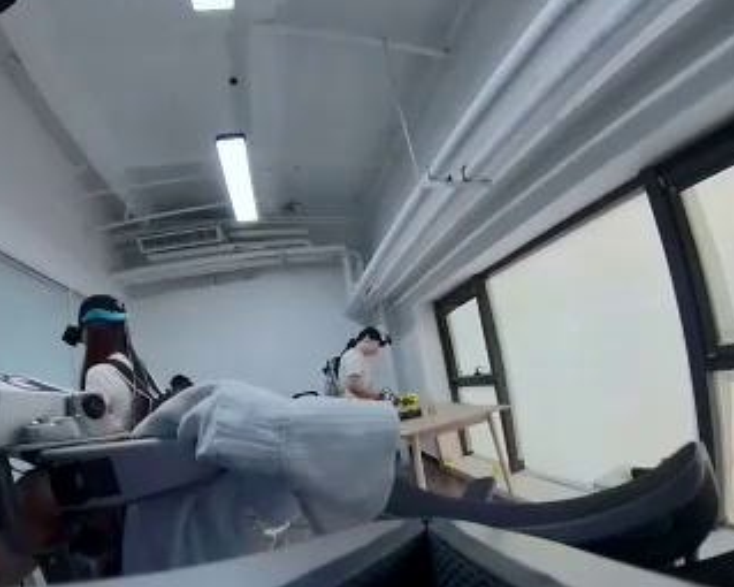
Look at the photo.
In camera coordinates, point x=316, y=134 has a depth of 123 inches.
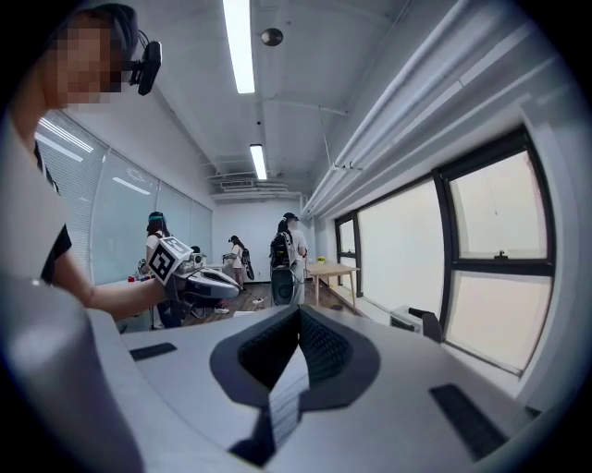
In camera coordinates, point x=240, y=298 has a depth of 114 inches.
